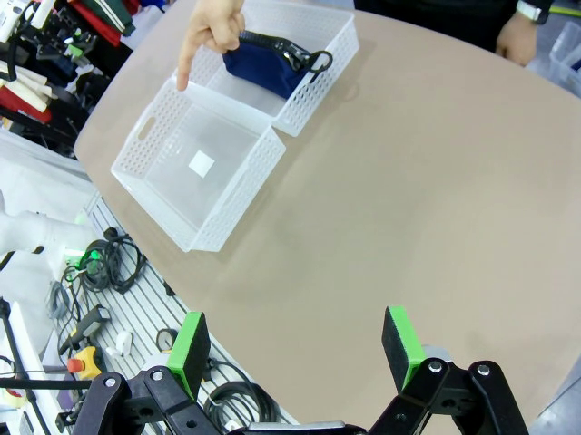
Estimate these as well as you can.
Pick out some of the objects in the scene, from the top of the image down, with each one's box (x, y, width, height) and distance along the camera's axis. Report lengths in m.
1. white plastic basket: [190, 0, 169, 136], 0.504 m
2. dark blue pouch: [223, 31, 109, 68], 0.457 m
3. white plastic basket: [112, 78, 173, 174], 0.569 m

